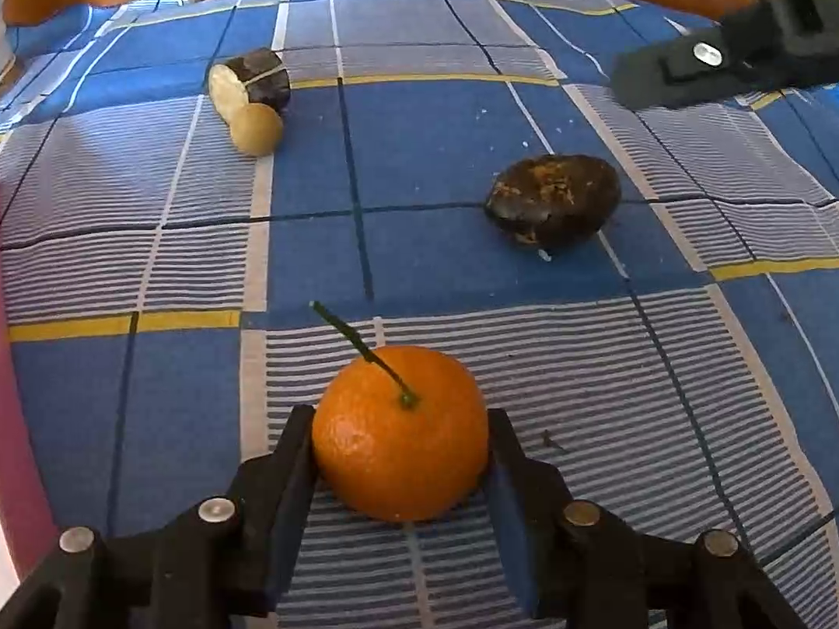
### The orange seen at (393, 460): how wide? Spell it out.
four centimetres

### Guess how far the orange seen at (393, 460) is from the lens. Spell it out.
nine centimetres

